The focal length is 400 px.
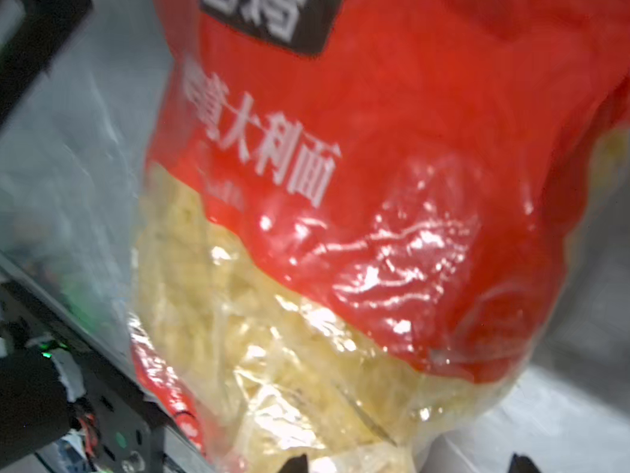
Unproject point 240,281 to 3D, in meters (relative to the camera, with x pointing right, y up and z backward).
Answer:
(-0.019, -0.011, -0.117)

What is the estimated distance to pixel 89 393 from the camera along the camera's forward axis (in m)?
0.301

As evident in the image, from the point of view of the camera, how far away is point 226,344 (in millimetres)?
126

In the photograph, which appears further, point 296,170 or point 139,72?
point 139,72

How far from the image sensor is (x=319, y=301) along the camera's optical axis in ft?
0.313

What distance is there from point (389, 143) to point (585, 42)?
0.037 meters

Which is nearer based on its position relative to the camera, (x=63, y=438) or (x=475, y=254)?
(x=475, y=254)

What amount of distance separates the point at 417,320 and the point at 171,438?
0.234 m

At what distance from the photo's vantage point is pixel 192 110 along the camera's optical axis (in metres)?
0.116

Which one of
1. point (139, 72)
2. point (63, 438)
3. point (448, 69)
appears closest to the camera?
point (448, 69)

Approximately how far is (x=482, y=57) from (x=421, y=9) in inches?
0.59

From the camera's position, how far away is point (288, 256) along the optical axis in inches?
3.78

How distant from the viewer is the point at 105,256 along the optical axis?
27.4cm

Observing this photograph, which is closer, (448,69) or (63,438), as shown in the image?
(448,69)

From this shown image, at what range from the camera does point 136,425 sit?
269mm

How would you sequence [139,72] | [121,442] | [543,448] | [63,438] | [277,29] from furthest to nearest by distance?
[63,438] → [121,442] → [139,72] → [543,448] → [277,29]

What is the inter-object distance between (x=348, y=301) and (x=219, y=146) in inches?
1.88

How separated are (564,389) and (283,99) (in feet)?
0.355

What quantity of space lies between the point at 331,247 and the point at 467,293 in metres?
0.031

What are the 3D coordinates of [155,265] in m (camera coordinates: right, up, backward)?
(-0.051, -0.009, -0.150)

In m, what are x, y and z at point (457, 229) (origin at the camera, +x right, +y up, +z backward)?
(0.027, 0.001, -0.072)

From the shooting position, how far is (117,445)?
29.7 cm

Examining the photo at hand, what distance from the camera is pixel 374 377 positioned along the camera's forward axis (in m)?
0.094
